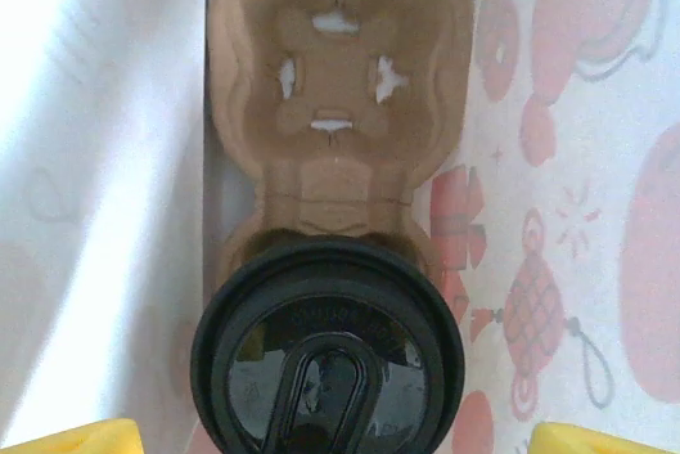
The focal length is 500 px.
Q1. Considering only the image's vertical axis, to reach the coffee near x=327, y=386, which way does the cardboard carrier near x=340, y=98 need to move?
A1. down

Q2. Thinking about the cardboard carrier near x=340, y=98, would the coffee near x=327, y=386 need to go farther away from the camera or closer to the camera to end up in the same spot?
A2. farther

